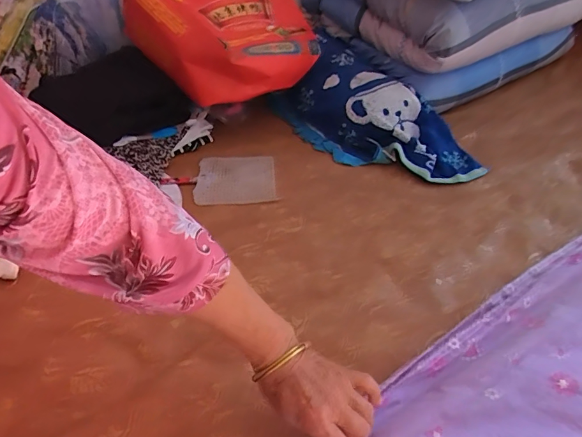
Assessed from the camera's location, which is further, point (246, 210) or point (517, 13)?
point (517, 13)

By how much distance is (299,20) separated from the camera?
0.88 metres

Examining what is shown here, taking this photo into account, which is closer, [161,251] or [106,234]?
[106,234]

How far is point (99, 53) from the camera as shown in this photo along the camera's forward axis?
2.819ft

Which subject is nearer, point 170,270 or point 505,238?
point 170,270

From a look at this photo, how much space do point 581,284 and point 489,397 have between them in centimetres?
23.3

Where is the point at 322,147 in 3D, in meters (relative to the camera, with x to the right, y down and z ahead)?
(0.063, -0.141, 0.837)

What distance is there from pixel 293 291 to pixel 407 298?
0.16 meters

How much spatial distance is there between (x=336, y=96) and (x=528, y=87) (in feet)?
1.66

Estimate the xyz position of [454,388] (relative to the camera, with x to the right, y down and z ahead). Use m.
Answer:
(0.183, 0.189, 0.468)

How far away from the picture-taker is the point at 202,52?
0.71 m

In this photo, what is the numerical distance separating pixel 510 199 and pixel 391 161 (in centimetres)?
21.8

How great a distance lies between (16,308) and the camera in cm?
54.4

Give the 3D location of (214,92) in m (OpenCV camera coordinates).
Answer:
(-0.136, -0.224, 0.748)

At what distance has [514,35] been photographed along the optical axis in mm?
877

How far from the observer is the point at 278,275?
2.009 feet

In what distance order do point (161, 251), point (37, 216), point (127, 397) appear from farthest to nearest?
point (127, 397)
point (161, 251)
point (37, 216)

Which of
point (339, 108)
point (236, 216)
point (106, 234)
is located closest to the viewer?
point (106, 234)

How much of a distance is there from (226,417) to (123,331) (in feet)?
0.58

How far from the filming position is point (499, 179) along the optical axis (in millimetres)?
766

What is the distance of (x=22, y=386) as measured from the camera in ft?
1.54

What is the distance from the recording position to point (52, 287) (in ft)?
1.85

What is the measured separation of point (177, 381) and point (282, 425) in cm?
13.0
